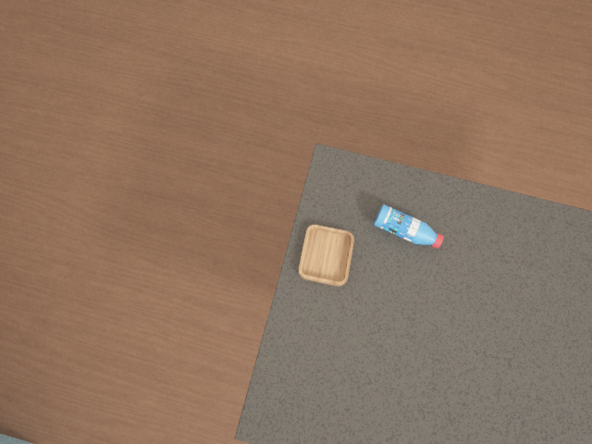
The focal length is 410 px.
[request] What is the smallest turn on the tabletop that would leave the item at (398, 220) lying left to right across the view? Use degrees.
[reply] 25
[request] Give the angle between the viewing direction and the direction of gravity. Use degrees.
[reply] 17
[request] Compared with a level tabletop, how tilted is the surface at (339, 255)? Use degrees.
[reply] 0
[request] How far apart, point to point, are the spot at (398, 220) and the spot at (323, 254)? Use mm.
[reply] 175
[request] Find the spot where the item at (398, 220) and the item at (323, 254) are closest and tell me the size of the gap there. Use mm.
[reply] 52
